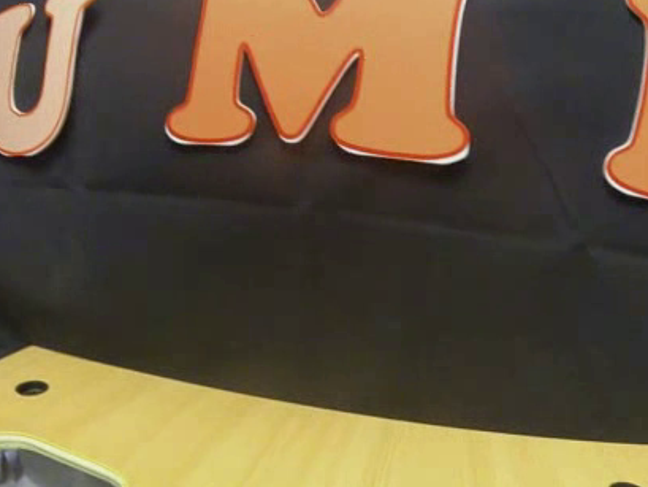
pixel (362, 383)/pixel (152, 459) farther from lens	pixel (362, 383)
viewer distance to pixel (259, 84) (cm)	56
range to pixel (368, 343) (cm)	60
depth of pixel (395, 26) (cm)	51
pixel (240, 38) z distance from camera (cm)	55
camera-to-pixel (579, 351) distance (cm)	53
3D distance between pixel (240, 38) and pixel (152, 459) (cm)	55
